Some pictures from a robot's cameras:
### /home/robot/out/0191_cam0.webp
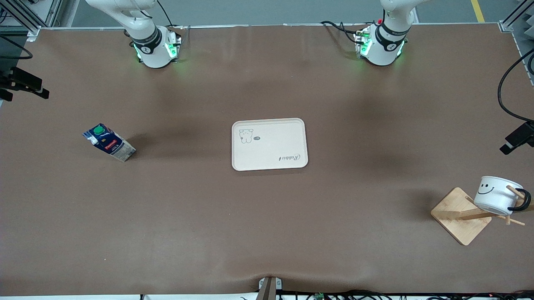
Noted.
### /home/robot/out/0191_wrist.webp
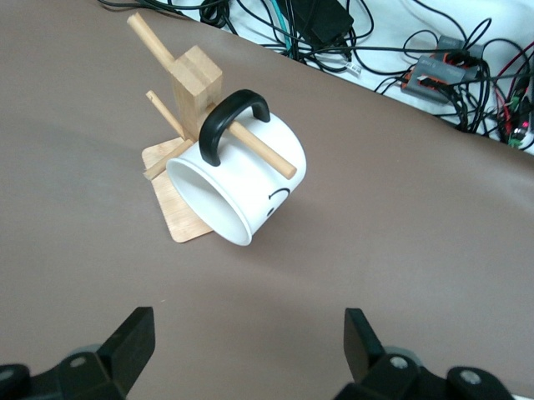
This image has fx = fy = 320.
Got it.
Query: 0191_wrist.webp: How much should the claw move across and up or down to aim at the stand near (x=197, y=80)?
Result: 3.5 cm left, 13.5 cm up.
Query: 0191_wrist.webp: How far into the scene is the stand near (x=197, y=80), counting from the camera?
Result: 20.0 cm.
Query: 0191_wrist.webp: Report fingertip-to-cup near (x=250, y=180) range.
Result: 11.4 cm.
